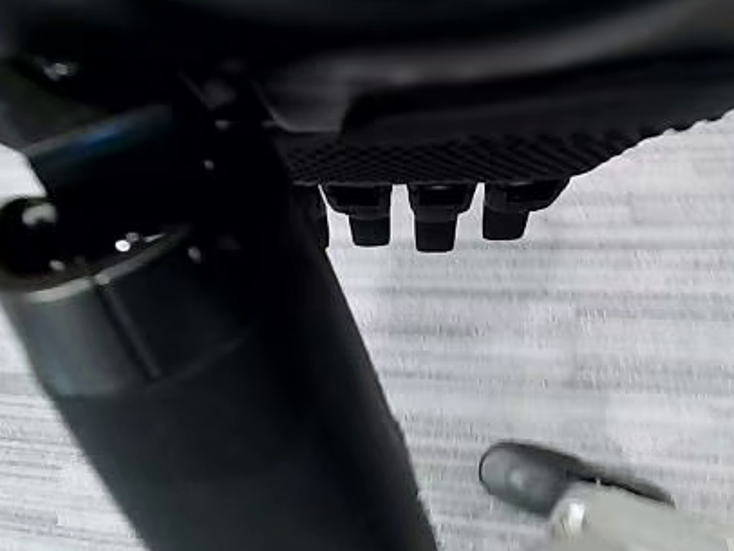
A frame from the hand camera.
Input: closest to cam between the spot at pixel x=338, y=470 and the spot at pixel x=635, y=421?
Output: the spot at pixel x=338, y=470
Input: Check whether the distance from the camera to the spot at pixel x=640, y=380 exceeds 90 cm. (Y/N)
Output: N
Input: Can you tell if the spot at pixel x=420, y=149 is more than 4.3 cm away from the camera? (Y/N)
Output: Y
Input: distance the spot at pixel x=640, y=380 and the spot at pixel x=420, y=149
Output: 58.0 cm
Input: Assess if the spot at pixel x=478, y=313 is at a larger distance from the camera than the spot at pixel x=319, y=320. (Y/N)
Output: Y
